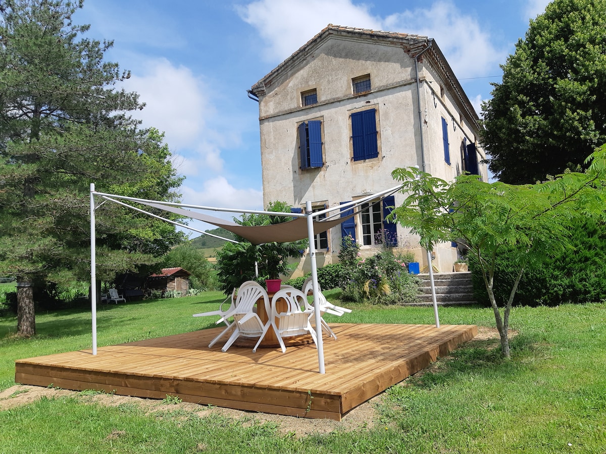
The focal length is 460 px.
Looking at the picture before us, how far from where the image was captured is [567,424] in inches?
115

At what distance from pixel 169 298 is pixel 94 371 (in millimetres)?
19574

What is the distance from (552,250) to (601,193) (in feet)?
2.47

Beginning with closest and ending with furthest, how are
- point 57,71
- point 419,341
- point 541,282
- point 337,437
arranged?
point 337,437 < point 419,341 < point 541,282 < point 57,71

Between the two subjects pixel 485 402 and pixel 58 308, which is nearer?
pixel 485 402

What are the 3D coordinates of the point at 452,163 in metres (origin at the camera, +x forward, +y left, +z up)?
(15.31, -5.00, 2.12)

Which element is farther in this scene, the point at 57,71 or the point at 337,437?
the point at 57,71

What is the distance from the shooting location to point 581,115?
13039 mm

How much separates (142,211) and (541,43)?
13663mm

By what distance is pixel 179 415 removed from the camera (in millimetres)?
3760

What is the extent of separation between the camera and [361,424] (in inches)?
129

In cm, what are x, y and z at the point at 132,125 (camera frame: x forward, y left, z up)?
(1214, 451, 270)

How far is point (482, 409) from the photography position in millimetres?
3289

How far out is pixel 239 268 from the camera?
1000 cm

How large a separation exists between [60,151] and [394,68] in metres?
9.03

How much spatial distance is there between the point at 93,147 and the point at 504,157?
1255 cm

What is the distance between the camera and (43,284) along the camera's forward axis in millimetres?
17516

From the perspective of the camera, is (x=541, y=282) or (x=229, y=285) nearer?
(x=541, y=282)

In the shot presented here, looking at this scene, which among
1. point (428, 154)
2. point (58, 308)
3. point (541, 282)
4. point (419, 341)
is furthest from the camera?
point (58, 308)

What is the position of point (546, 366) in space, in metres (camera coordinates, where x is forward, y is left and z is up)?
(4.34, -2.30, -1.32)

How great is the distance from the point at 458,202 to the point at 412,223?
0.48 metres

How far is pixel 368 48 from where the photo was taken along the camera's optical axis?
1361 centimetres

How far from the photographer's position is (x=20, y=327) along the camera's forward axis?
10.6 m
